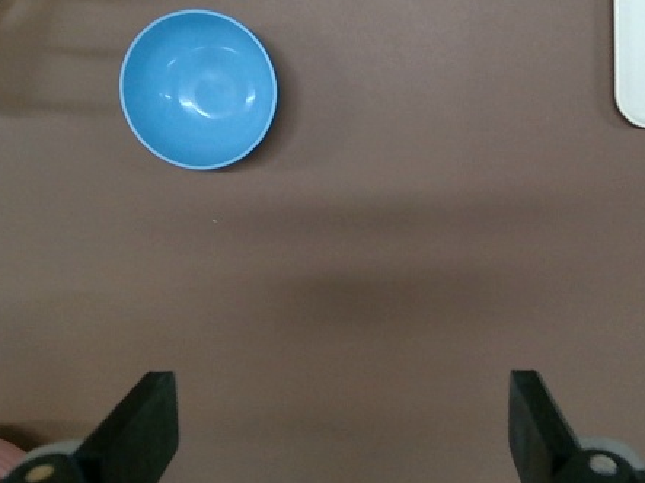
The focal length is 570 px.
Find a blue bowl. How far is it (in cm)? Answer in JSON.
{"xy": [198, 89], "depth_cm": 51.4}
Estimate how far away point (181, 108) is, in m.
0.514
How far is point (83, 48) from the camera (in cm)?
52.3
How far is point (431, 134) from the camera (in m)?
0.527
